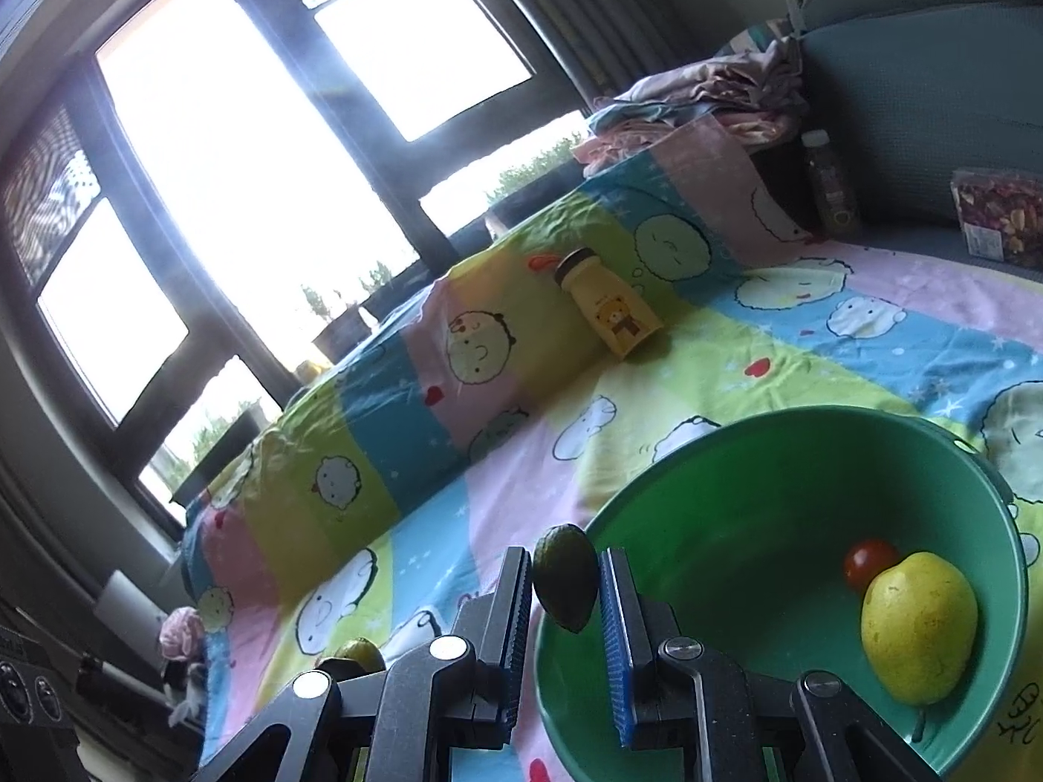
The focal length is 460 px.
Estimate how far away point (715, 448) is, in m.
0.23
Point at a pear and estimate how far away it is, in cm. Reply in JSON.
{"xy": [917, 627], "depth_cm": 12.3}
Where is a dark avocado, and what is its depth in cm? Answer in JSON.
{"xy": [566, 576], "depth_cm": 11.7}
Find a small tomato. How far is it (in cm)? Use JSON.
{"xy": [871, 564], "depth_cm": 17.9}
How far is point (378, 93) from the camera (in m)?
0.90
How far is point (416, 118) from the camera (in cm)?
97.9
